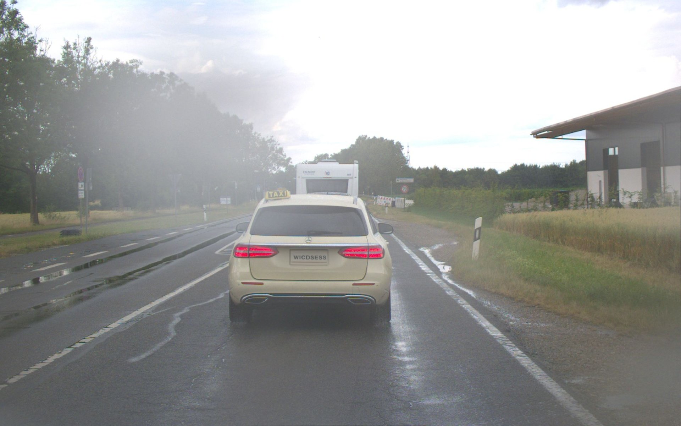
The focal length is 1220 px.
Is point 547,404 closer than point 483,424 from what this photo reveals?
No

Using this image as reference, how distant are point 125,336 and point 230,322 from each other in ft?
3.66

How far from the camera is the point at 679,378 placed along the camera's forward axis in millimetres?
10260

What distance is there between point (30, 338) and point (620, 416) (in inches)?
262

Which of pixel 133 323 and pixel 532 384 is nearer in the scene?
pixel 532 384

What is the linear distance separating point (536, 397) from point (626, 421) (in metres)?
0.73

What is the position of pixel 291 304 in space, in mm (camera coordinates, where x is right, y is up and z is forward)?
(-494, -1000, 12736)

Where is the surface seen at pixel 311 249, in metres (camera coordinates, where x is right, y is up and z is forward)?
(-0.27, -0.41, 12.47)

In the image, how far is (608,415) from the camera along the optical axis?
849 centimetres

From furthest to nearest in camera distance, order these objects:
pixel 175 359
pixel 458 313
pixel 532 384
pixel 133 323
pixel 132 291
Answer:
pixel 132 291
pixel 458 313
pixel 133 323
pixel 175 359
pixel 532 384

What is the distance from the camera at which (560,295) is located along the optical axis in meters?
16.6

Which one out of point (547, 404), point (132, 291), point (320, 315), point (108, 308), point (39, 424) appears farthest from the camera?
point (132, 291)

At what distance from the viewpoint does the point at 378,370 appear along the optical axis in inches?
408

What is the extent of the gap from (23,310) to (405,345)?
6.15 meters

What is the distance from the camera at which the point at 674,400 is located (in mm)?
9186

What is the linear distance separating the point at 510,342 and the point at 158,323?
4253mm

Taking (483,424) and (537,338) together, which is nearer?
(483,424)

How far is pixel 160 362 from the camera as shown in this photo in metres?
10.7

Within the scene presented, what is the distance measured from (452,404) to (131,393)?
2.40 meters

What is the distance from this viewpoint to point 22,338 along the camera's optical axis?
501 inches

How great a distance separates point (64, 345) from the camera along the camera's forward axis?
39.6ft

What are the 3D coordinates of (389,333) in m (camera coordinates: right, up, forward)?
(0.54, -1.30, 12.74)

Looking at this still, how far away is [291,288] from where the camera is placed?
12.6m
